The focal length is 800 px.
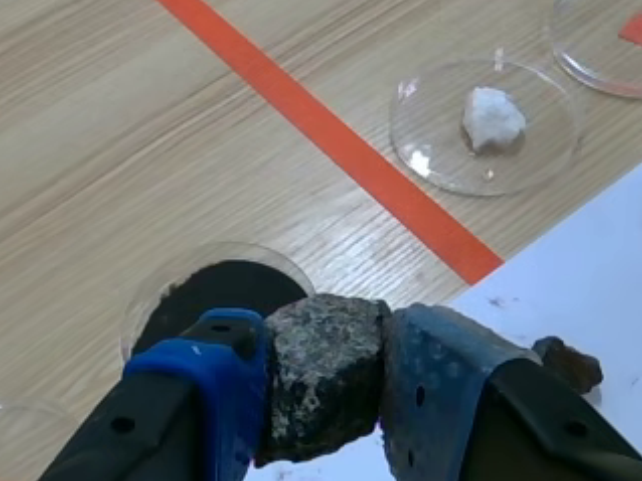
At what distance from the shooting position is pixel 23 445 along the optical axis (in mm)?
313

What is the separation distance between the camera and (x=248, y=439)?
13.0 cm

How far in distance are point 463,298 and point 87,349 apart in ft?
0.541

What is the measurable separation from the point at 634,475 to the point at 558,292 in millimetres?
263

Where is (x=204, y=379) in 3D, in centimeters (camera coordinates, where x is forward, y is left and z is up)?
(11.2, 1.7, -2.0)

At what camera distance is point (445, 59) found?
0.434 metres

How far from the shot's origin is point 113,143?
41.4cm

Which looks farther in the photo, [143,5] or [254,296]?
[143,5]

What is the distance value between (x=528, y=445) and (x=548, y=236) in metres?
0.273

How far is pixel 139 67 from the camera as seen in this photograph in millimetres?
447

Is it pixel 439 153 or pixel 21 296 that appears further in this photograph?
pixel 439 153

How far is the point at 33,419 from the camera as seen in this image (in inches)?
12.62

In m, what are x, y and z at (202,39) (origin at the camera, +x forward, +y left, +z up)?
(0.458, 0.067, 0.112)

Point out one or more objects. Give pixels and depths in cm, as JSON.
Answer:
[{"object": "grey speckled mineral", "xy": [318, 359], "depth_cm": 13.7}, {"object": "black powder dish", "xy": [210, 280], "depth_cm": 35.5}]

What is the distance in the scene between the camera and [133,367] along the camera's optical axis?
114 millimetres

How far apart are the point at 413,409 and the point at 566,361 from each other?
191 mm

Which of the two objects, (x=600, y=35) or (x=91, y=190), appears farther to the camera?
(x=600, y=35)

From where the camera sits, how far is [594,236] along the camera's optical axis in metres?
0.361
